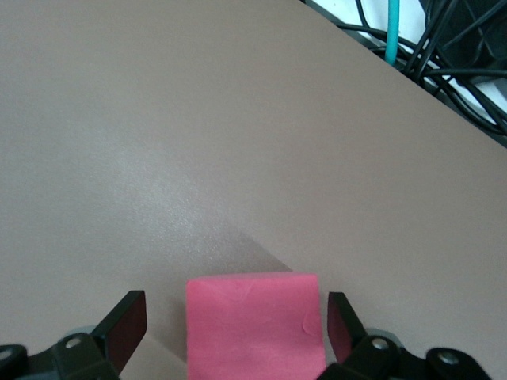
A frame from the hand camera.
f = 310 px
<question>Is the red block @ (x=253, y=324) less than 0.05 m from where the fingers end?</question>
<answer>Yes.</answer>
